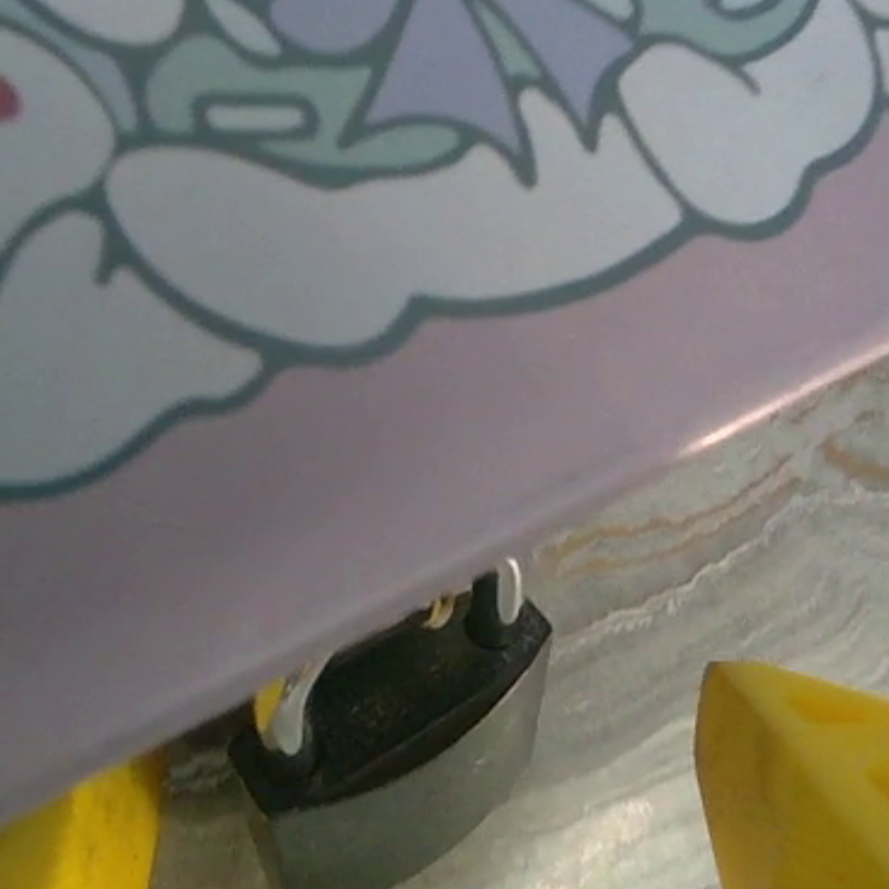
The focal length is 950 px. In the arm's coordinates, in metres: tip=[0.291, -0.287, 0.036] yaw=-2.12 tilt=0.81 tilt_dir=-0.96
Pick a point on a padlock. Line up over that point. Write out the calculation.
Padlock: pixel (379, 754)
Where the gripper would land: (409, 712)
Offset right in the picture ~ -0.002 m
Offset up in the picture ~ -0.004 m
Picture right, in the arm's axes = (cos(yaw), sin(yaw)) = (cos(-2.12), sin(-2.12)) = (-0.522, -0.853)
Picture up, in the arm's axes = (-sin(yaw), cos(yaw)) = (0.853, -0.522)
Move = offset right * picture right + offset up * picture up = -0.002 * (-0.522, -0.853) + (-0.004) * (0.853, -0.522) = (-0.002, 0.004) m
New position = tip + move = (0.291, -0.287) + (-0.002, 0.004) = (0.289, -0.283) m
Length of the move = sqrt((-0.002)**2 + 0.004**2) = 0.004 m
Lined up before moving (within 0.02 m)? 0.004 < 0.02, so yes
